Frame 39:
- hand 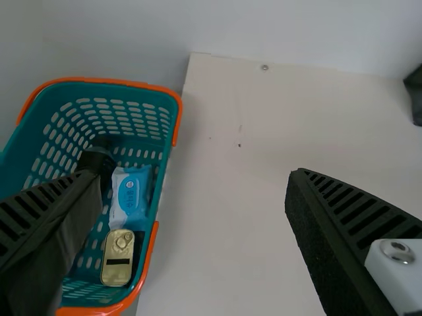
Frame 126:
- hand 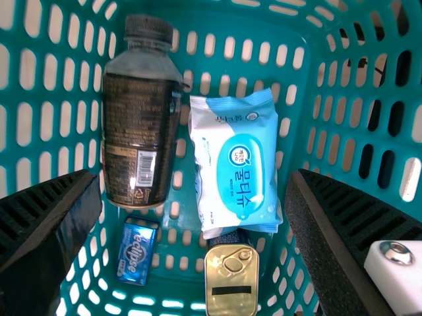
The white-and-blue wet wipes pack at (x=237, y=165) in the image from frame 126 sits 23.6 cm from the camera.
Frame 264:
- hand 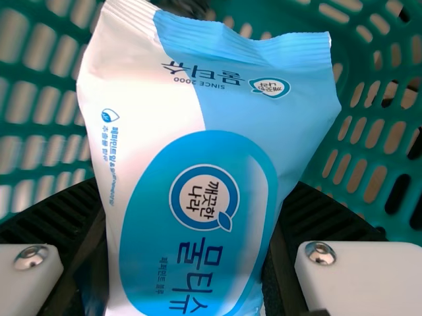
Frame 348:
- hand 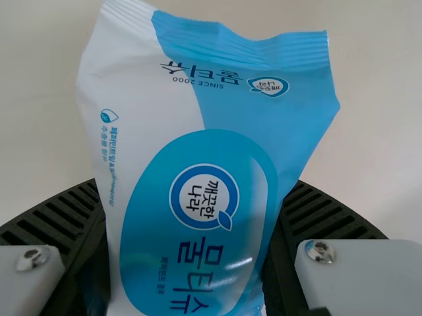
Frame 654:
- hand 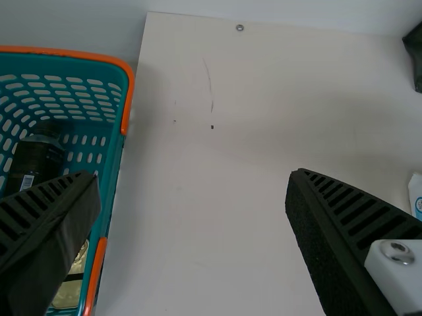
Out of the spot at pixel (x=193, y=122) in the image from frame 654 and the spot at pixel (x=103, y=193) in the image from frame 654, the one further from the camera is the spot at pixel (x=193, y=122) in the image from frame 654.
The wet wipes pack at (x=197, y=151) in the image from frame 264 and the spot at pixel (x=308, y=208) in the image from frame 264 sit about 4.5 cm from each other.
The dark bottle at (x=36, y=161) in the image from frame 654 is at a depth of 43.2 cm.
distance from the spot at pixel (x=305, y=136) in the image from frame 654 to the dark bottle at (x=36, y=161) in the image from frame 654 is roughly 44.7 cm
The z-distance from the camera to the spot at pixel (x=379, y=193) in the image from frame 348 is 20.7 cm.
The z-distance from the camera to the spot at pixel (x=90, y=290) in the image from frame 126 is 26.8 cm.
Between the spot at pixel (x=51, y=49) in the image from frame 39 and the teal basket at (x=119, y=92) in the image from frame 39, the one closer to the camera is the teal basket at (x=119, y=92) in the image from frame 39.
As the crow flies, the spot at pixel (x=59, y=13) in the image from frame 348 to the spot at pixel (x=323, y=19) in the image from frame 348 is 18.7 cm.
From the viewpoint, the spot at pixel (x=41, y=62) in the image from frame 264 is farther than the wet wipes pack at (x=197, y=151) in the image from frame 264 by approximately 7.4 cm.
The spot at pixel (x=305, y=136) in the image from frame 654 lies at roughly 40.2 cm from the camera.
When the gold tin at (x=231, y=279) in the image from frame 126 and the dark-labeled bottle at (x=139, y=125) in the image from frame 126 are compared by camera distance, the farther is the gold tin.
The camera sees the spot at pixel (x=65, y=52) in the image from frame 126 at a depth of 17.8 cm.
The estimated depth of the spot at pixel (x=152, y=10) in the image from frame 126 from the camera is 24.4 cm.
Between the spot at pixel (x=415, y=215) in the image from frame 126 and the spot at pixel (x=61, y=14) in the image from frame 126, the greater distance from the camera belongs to the spot at pixel (x=61, y=14) in the image from frame 126.
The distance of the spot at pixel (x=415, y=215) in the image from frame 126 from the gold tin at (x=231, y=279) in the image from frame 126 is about 18.9 cm.
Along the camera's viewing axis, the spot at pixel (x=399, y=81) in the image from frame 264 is 17.6 cm out.
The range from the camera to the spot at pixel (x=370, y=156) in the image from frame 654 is 39.8 cm.
